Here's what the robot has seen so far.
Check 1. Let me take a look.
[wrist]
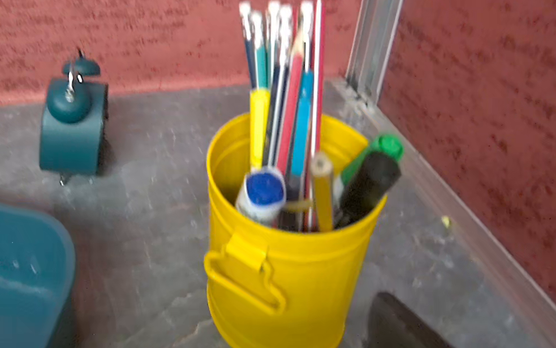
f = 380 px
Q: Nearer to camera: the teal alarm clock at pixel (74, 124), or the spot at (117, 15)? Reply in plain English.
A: The teal alarm clock at pixel (74, 124), by the look of it.
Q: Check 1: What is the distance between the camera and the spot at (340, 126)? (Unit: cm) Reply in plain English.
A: 24.3 cm or so.
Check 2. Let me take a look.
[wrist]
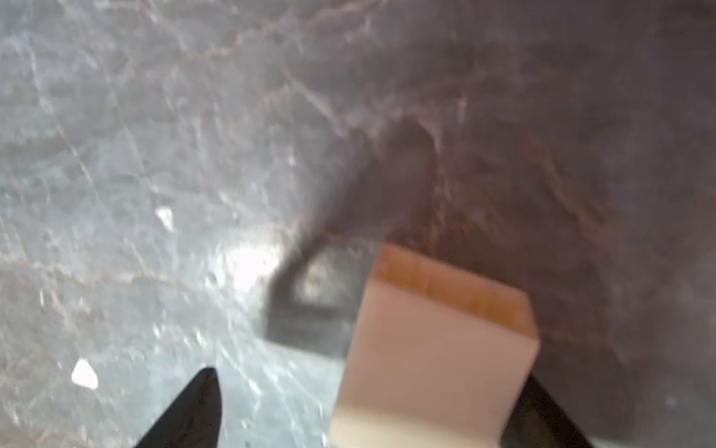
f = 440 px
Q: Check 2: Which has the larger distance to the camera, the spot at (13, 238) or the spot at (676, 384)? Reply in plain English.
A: It's the spot at (13, 238).
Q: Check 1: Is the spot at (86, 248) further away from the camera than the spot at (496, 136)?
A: no
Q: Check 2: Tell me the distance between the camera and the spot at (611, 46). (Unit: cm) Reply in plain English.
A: Somewhere near 7.2 cm.
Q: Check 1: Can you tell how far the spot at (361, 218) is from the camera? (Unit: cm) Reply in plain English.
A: The spot at (361, 218) sits about 20.4 cm away.
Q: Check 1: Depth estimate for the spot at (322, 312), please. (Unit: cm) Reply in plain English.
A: The depth is 22.8 cm.
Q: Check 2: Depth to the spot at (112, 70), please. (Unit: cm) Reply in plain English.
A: The depth is 9.6 cm.
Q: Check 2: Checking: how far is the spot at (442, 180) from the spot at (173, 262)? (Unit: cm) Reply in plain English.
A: Looks like 7.0 cm.
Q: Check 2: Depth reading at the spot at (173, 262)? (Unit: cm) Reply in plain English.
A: It's about 11.2 cm away.
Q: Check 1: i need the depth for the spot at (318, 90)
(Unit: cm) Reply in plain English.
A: Roughly 21.8 cm from the viewpoint.
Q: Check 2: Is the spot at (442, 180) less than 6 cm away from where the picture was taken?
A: no
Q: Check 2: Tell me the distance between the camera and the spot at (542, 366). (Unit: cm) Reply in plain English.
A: Depth: 9.8 cm.
